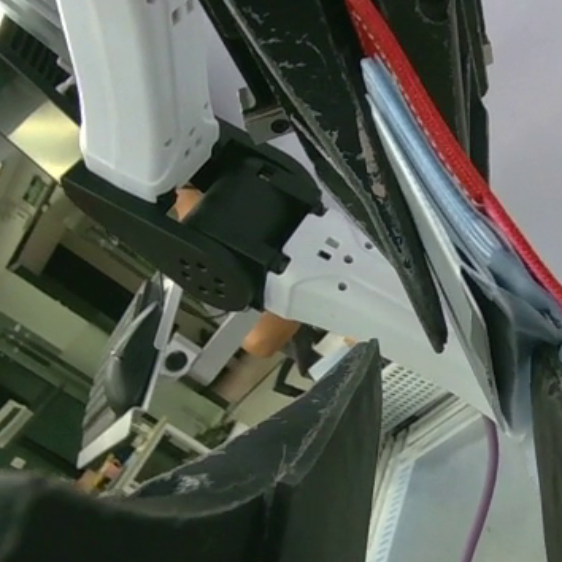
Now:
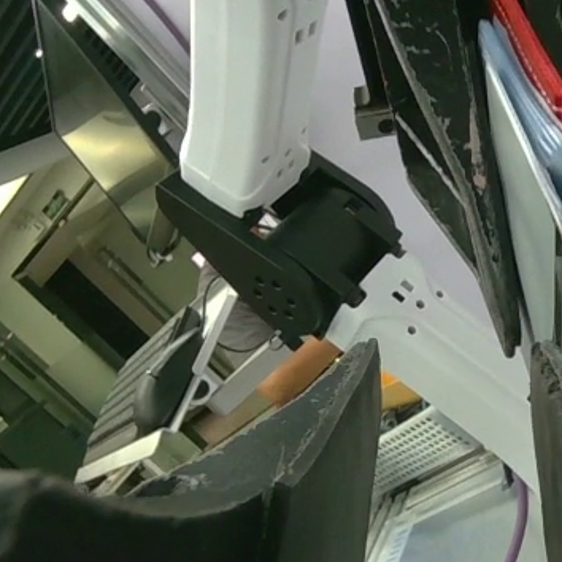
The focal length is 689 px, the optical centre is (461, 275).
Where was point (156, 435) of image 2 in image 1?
[128, 415]
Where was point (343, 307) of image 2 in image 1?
[270, 275]
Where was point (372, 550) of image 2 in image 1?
[378, 491]
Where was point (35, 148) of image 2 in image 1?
out of view
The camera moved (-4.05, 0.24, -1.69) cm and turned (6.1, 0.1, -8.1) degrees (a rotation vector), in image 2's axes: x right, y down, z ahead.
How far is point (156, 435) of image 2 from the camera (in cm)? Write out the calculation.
Same point in image 1: (128, 415)
Lens distortion: small
With the camera's turn undone = (128, 415) rotated by (-6.1, -0.1, 8.1) degrees = (96, 443)
Disparity in x = 96 - 156 = -60 px
Pixels from centre = 96 - 461 = -365 px
Depth = (focal length · move right - pixels from centre · move ahead) / disparity = (689 · (-4.05) - (-365) · (-1.69)) / (-60) = (-2790.45 - 616.85) / (-60) = -3407.3 / (-60) = 56.8 cm
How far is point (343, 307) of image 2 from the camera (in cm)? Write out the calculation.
Same point in image 1: (270, 275)
Lens distortion: small
With the camera's turn undone = (270, 275) rotated by (-6.1, -0.1, 8.1) degrees = (265, 321)
Disparity in x = 265 - 343 = -78 px
Pixels from centre = 265 - 461 = -196 px
Depth = (focal length · move right - pixels from centre · move ahead) / disparity = (689 · (-4.05) - (-196) · (-1.69)) / (-78) = (-2790.45 - 331.24) / (-78) = -3121.69 / (-78) = 40.0 cm
